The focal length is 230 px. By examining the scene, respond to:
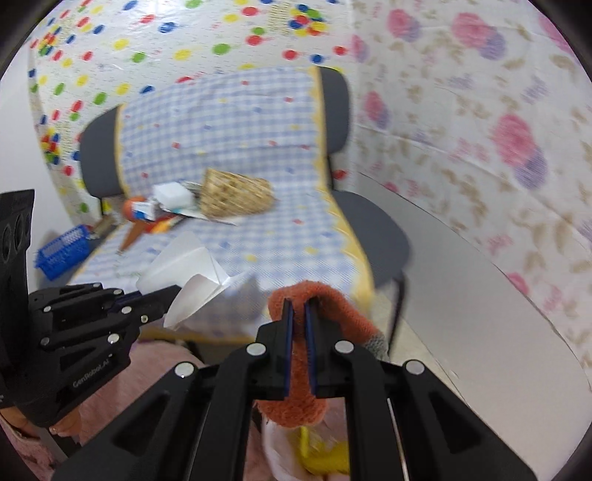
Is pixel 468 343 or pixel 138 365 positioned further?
pixel 468 343

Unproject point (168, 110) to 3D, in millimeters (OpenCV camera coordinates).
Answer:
(-323, -357, 438)

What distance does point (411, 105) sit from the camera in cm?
47.9

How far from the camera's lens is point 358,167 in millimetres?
832

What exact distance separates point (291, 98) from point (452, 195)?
1.537 feet

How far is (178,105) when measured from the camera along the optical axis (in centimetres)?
43.9

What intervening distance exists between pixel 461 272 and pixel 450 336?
21.0 cm

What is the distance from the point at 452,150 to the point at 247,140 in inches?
19.91

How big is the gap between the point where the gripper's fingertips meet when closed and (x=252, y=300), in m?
0.169

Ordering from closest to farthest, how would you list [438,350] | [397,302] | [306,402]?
1. [306,402]
2. [397,302]
3. [438,350]

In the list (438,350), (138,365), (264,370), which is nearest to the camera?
(264,370)

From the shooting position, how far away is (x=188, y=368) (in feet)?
0.202

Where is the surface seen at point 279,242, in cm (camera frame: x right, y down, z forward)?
(-2.5, -1.2, 37.0)

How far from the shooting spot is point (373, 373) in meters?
0.061

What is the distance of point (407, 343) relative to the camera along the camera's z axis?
0.673 metres

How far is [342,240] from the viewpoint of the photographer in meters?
0.359

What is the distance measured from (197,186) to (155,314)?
443 mm

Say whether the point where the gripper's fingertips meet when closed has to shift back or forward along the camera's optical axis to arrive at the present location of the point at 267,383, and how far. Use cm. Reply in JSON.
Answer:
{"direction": "back", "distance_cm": 6.6}

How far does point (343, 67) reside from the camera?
2.009ft

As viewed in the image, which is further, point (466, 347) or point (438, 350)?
point (438, 350)

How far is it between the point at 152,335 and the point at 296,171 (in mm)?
497

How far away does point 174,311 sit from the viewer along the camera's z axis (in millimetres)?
131

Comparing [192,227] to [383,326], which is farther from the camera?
[383,326]

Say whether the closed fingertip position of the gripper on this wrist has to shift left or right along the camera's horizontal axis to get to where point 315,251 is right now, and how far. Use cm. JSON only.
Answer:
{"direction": "right", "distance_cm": 2.9}

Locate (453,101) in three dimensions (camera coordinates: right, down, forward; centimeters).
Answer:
(36.9, -34.8, 35.0)

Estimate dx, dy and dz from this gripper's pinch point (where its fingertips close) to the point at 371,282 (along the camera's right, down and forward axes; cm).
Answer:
(10.3, 0.8, 16.8)

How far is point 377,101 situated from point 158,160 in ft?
2.254
